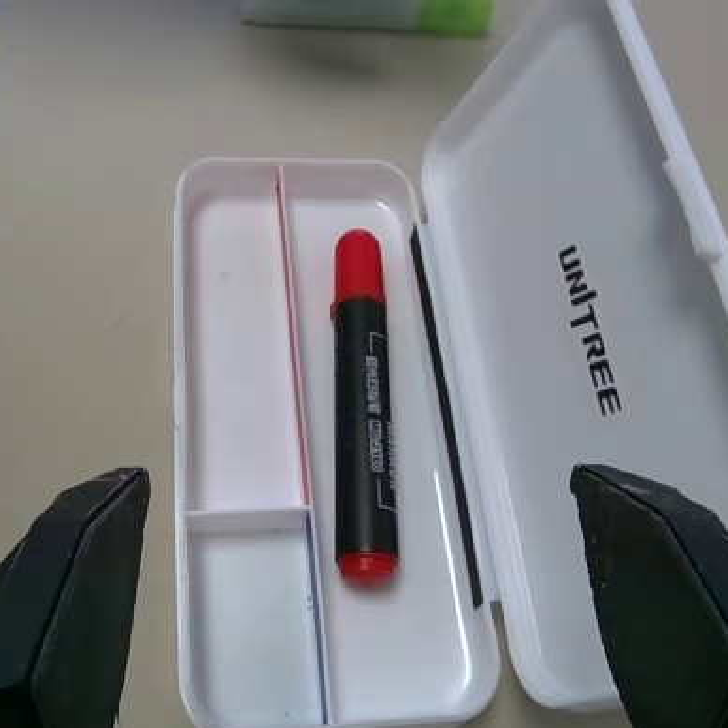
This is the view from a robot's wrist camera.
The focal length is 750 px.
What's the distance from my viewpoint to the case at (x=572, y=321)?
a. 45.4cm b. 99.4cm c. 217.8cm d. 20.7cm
d
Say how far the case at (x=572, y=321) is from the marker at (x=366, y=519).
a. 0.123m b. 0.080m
b
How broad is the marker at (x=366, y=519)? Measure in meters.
0.016m
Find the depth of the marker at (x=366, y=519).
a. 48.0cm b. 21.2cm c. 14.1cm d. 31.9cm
b
